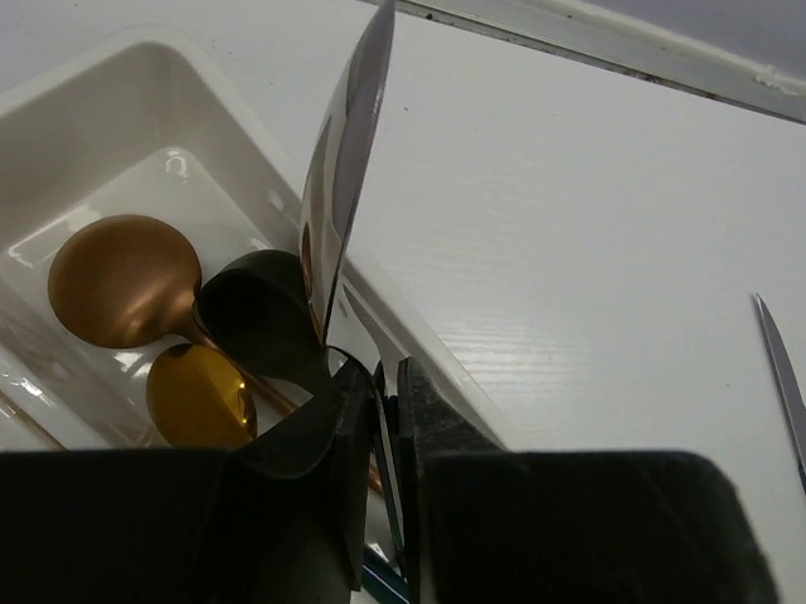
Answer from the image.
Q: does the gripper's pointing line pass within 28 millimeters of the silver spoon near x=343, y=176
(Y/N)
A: N.
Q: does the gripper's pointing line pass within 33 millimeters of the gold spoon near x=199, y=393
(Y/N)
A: N.
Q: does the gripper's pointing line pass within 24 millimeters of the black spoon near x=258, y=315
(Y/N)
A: N.
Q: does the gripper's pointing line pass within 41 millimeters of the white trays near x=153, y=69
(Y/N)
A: N.
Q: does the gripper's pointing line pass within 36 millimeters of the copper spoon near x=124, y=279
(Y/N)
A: N.
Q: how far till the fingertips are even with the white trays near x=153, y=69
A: 6.4 centimeters.
